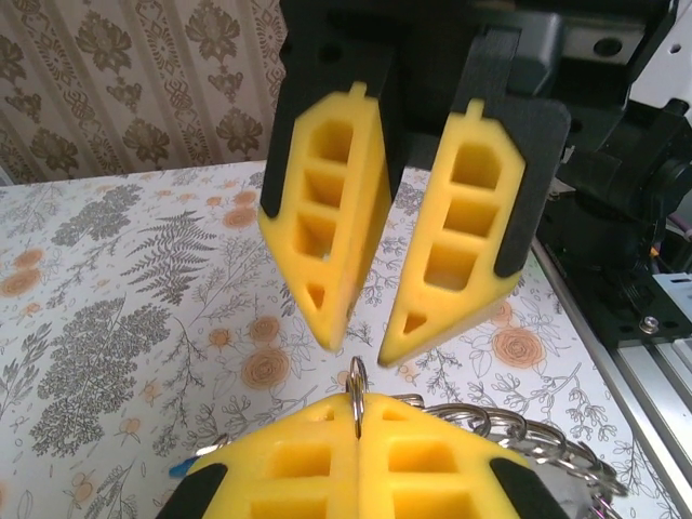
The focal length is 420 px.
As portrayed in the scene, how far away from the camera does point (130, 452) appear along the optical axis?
296 millimetres

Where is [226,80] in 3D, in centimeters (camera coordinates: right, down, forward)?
(-16.9, -24.6, 57.4)

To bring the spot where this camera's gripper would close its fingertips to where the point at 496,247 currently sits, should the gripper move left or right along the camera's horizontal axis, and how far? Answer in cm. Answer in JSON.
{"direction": "right", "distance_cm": 3.1}

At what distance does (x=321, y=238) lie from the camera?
0.115 m

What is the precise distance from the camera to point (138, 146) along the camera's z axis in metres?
0.633

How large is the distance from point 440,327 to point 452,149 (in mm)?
40

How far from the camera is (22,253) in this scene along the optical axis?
0.481 m

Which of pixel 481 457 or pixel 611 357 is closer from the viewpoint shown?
pixel 481 457

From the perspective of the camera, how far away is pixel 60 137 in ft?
2.027

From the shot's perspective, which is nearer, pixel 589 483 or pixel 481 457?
pixel 481 457

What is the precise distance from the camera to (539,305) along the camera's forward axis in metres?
0.364

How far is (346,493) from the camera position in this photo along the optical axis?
0.057 m

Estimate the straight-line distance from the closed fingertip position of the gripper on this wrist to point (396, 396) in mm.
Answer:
231

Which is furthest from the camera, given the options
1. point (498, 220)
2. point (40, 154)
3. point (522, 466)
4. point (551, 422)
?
point (40, 154)

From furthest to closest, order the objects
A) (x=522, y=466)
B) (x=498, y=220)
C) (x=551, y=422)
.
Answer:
(x=551, y=422) > (x=498, y=220) > (x=522, y=466)

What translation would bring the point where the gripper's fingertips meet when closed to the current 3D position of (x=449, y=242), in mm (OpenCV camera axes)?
(21, -38, 2)

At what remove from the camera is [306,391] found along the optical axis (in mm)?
322

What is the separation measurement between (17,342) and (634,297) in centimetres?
54.1

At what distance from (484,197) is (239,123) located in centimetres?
58.6

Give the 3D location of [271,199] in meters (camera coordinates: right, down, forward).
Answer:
(-0.020, -0.015, 0.107)

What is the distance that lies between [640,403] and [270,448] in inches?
12.60

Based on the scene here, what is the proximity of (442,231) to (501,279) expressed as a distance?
0.017 metres

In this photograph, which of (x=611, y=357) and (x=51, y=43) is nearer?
(x=611, y=357)

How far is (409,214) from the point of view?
1.562 feet

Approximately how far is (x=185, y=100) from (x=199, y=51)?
0.072 meters

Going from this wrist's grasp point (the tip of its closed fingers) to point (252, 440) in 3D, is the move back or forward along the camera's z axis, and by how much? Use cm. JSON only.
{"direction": "back", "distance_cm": 2.3}

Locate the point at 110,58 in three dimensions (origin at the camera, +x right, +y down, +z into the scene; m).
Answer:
(-0.315, -0.265, 0.549)
